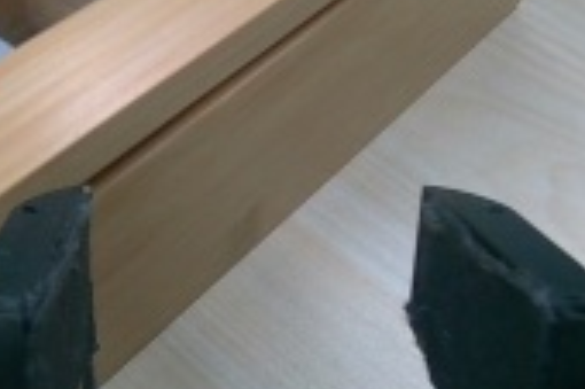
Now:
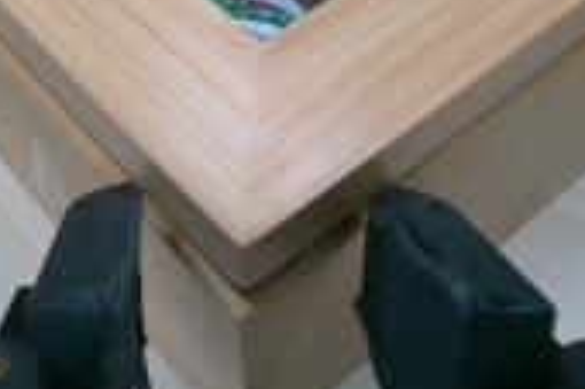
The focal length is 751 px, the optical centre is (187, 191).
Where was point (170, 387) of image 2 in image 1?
out of view
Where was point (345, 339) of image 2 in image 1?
hidden
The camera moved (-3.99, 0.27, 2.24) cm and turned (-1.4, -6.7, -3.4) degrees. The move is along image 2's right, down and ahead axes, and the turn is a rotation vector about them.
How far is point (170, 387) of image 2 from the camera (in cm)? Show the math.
Match in image 1: out of view, so can't triangulate
Depth by eye ≈ 17.2 cm
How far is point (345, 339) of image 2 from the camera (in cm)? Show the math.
Match in image 1: hidden, so can't triangulate
Depth by eye ≈ 13.7 cm
